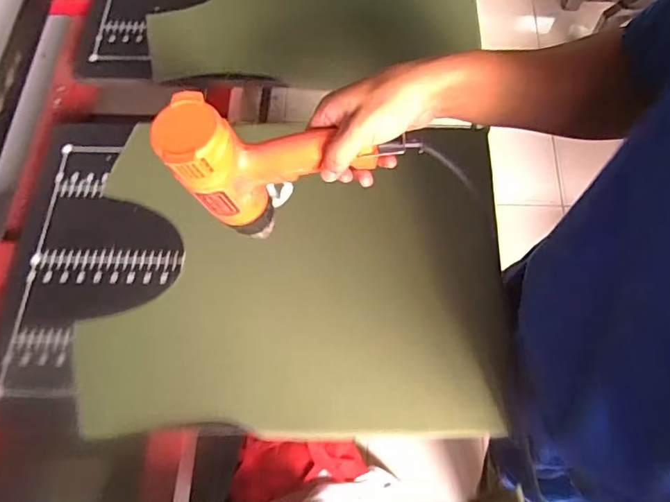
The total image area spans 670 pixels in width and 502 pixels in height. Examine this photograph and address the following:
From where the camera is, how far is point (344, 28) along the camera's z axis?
35.28 inches

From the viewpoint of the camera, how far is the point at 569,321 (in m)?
0.392

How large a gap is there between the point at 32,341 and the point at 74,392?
0.082 meters

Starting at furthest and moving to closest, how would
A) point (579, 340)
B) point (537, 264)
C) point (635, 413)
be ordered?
point (537, 264), point (579, 340), point (635, 413)

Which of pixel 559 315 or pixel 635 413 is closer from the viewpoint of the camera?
pixel 635 413

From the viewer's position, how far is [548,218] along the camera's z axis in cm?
147.1

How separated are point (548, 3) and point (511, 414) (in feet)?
5.552

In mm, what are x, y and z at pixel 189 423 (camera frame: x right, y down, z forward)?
(-156, 187, 558)

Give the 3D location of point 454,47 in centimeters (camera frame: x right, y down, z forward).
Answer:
(23.5, -39.9, 96.8)

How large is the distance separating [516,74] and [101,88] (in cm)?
61.9

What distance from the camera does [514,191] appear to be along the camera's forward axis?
1.459 meters

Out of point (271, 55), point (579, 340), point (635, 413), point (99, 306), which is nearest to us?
point (635, 413)

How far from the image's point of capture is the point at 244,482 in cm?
113.9

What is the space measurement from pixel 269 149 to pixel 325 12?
53.5 centimetres

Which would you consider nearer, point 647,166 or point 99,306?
point 647,166

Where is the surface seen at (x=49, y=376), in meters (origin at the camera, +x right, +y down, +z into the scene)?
(-0.313, 0.138, 0.580)

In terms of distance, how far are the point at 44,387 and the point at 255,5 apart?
0.632 meters

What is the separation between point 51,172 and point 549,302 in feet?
2.077

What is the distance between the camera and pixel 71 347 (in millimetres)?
593

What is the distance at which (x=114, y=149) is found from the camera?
0.693 meters

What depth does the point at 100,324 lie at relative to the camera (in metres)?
0.601

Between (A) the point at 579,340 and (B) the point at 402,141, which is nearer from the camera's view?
(A) the point at 579,340

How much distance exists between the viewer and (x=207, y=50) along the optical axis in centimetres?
80.9
